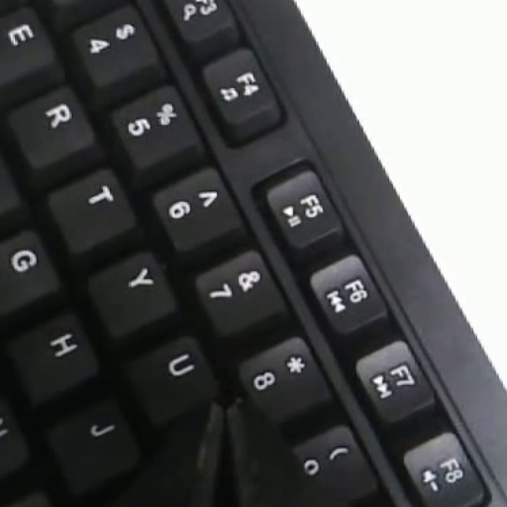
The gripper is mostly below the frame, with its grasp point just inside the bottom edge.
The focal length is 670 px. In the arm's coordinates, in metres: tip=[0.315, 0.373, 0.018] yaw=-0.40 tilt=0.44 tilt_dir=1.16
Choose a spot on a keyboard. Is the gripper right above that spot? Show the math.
Keyboard: pixel (79, 222)
Going straight down, the gripper lands at: (222, 477)
Error right in the picture ≈ -0.029 m
Error up in the picture ≈ 0.050 m
Picture right, in the arm's axes = (cos(yaw), sin(yaw)) = (cos(-0.40), sin(-0.40)) = (0.921, -0.389)
Picture up, in the arm's axes = (-sin(yaw), cos(yaw)) = (0.389, 0.921)
Move = error right × picture right + error up × picture up = -0.029 × (0.921, -0.389) + 0.050 × (0.389, 0.921) = (-0.007, 0.057) m
Goal = tip + move = (0.315, 0.373) + (-0.007, 0.057) = (0.308, 0.430) m
Distance to move = √((-0.007)² + 0.057²) = 0.057 m
Lined up (within 0.02 m)? 0.057 ≥ 0.02, so no
